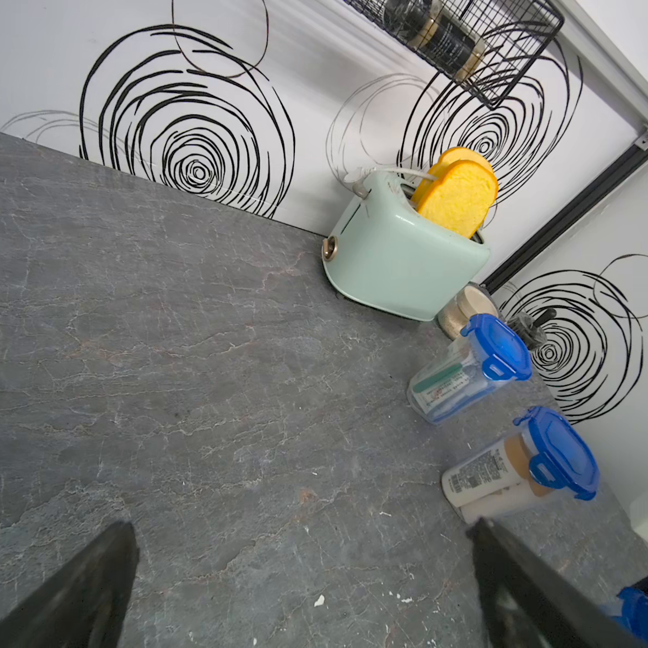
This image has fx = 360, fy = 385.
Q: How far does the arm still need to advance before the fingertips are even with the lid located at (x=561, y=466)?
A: Roughly 8 inches ahead of the tips.
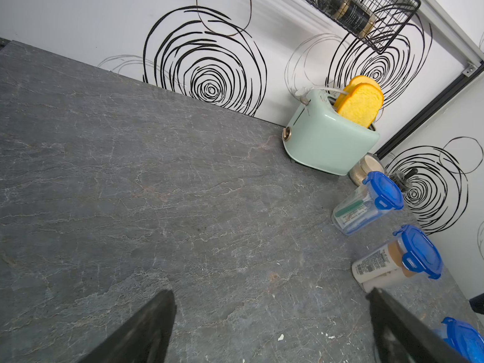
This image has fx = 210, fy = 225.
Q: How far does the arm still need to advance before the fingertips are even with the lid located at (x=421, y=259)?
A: Roughly 8 inches ahead of the tips.
